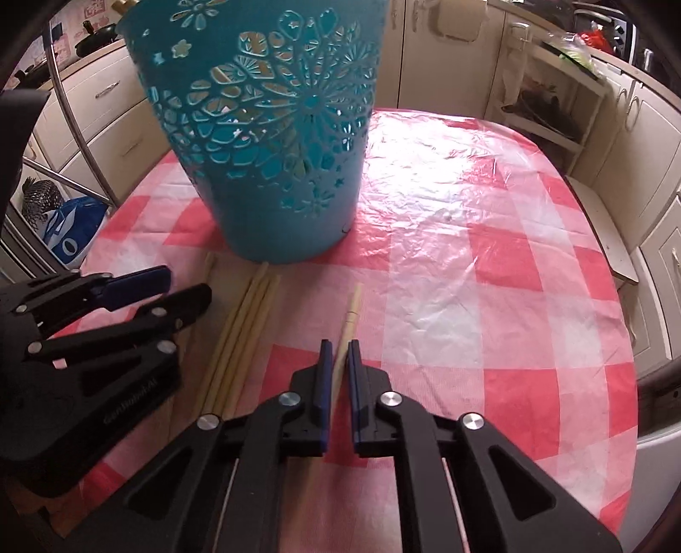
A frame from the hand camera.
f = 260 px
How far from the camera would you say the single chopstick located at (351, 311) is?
5.4 inches
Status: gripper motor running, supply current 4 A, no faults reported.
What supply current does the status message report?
4 A
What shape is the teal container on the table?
It is round and tapered, narrower at the base than higher up, like a bucket.
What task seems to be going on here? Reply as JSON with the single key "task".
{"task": "picking up thin wooden sticks from the table, perhaps to put them in the container"}
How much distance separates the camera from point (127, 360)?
2.5 inches
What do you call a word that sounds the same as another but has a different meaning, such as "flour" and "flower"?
A homophone
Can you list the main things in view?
In view are a teal container with cut-out flowers, several thin wooden sticks, a red and white checked tablecloth, black gripper parts, and kitchen cabinets and drawers.
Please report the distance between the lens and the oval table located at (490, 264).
5.9 inches
